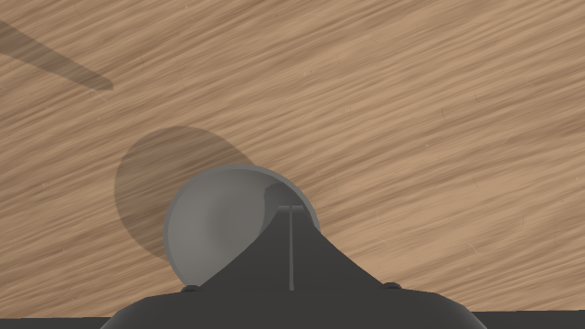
Operator: what is distance between the spot at (193, 203) and the bowl at (225, 217)
(Unit: inches)
Robot: 0.9
Operator: Can you tell how far the bowl at (225, 217) is from the camera in inches?
Robot: 7.8
Operator: How far is the spot at (329, 17) from me, looking through this camera in inches?
Robot: 6.9
Operator: Is the separation between the spot at (224, 58) and the camera under 4 inches? Write 1 for yes and 0 for no.
Robot: 0
Operator: how far apart the spot at (418, 50) and the spot at (532, 15)
(Unit: inches)
Robot: 2.5
